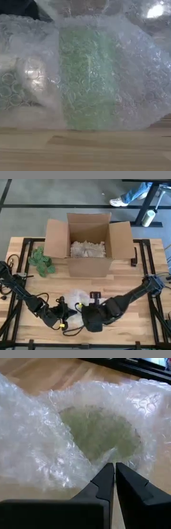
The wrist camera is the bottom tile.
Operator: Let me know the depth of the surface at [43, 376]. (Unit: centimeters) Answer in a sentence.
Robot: The distance from the camera to the surface at [43, 376] comes out to 42.0 cm.
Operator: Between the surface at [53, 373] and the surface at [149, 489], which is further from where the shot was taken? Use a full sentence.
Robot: Of the surface at [149, 489] and the surface at [53, 373], the camera is farther from the surface at [53, 373].
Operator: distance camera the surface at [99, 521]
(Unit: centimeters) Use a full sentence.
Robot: From where the picture was taken, the surface at [99, 521] is about 3.7 cm away.
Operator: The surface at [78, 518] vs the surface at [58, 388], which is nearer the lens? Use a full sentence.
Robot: Measured from the camera, the closer of the surface at [78, 518] and the surface at [58, 388] is the surface at [78, 518].
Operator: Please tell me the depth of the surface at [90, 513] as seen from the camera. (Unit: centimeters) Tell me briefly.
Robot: The scene depth at the surface at [90, 513] is 3.6 cm.
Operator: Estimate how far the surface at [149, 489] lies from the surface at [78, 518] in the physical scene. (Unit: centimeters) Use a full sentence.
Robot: The vector from the surface at [78, 518] to the surface at [149, 489] has a length of 4.2 cm.
